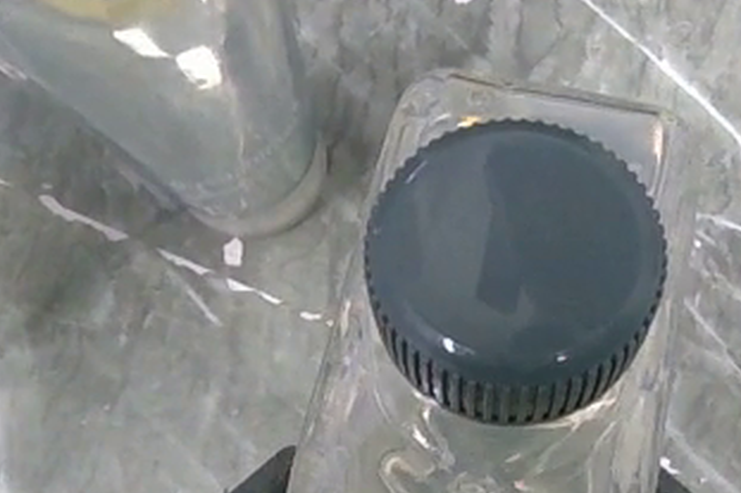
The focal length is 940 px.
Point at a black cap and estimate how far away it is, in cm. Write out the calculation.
Pixel: (515, 241)
Endpoints: (365, 272), (665, 272)
Apparent size = 665 − 365 = 300 px
Physical size ≈ 3.4 cm
Distance = focal length × physical size ÷ apparent size = 940 × 3.4 ÷ 300 = 10.7 cm
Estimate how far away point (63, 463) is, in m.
0.281
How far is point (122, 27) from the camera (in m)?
0.168
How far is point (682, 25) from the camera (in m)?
0.304
